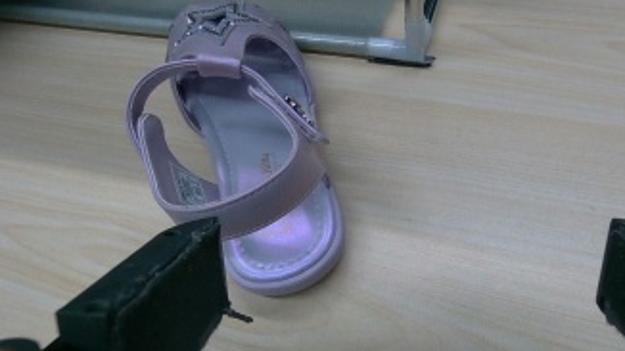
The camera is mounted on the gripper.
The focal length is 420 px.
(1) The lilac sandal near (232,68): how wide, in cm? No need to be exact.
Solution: 6
